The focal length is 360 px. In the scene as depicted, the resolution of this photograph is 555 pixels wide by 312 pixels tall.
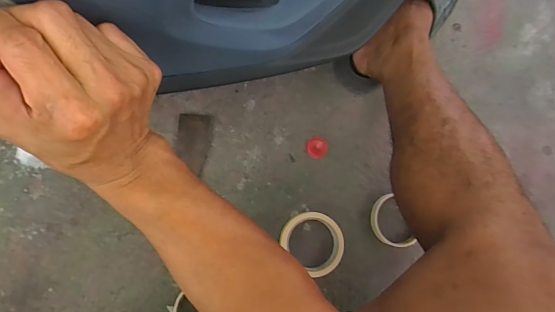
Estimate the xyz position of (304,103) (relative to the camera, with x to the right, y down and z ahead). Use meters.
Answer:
(0.045, -0.088, 0.607)

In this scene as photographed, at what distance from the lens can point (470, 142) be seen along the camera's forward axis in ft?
1.352

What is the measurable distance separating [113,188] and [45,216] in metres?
0.357

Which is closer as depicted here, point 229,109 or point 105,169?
point 105,169

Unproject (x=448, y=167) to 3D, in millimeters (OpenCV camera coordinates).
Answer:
(194, 13, 409)

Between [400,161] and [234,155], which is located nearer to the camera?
[400,161]

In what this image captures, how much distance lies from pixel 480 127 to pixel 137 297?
0.514 metres

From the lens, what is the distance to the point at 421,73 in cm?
48.8

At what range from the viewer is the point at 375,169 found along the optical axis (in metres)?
0.606

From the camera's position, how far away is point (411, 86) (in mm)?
486

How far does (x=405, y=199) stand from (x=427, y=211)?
43 millimetres

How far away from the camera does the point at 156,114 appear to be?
1.881ft

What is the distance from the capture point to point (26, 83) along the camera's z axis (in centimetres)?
18.4

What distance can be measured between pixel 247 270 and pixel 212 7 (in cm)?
21.4

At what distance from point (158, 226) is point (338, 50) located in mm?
273

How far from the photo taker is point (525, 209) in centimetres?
35.4

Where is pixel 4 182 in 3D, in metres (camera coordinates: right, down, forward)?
(-0.403, 0.039, 0.532)

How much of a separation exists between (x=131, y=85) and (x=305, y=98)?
415 millimetres

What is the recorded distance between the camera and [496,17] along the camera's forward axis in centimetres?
66.8

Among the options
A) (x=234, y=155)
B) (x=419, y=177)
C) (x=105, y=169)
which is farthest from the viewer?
(x=234, y=155)

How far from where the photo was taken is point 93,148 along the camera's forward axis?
8.70 inches

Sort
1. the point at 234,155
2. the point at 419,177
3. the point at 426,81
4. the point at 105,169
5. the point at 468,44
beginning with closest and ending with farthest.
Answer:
1. the point at 105,169
2. the point at 419,177
3. the point at 426,81
4. the point at 234,155
5. the point at 468,44

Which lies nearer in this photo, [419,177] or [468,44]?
[419,177]
